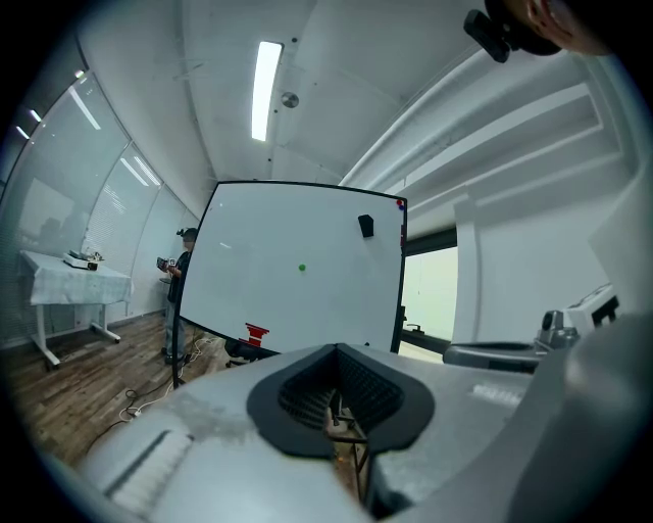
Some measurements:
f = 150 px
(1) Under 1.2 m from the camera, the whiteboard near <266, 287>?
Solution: yes
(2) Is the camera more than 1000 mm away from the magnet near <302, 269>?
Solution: no
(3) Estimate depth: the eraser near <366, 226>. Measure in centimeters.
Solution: 71.6 cm
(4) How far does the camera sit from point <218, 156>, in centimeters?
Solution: 233.4 cm
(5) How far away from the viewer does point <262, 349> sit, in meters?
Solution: 0.651 m
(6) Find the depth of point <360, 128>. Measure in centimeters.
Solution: 149.2 cm
